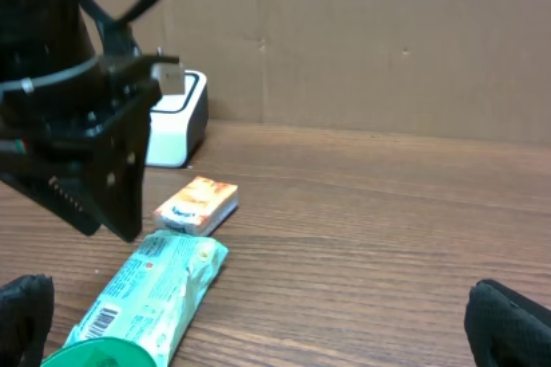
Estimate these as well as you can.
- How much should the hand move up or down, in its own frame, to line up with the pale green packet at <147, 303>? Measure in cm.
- Down 16.3 cm.
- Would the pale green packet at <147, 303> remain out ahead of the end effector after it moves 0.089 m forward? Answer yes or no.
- Yes.
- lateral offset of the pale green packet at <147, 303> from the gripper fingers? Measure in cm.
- Left 8.2 cm.
